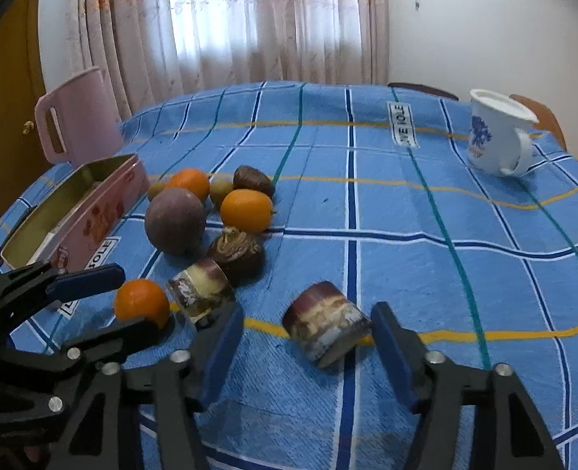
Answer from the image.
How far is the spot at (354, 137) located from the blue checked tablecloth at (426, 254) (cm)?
21.7 cm
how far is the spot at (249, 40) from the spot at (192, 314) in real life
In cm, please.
147.9 cm
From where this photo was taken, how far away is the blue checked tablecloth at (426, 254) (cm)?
15.6 cm
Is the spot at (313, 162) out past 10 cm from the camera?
yep
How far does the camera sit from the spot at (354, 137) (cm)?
31.7 cm
